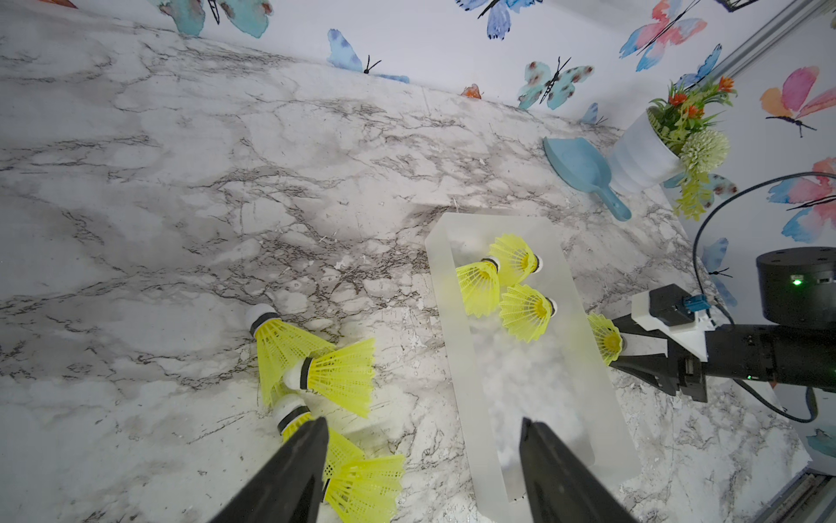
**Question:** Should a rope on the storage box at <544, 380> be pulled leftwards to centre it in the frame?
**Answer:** yes

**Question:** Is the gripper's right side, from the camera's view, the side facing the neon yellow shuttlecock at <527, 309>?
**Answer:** yes

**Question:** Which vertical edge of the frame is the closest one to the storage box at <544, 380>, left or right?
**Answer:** right

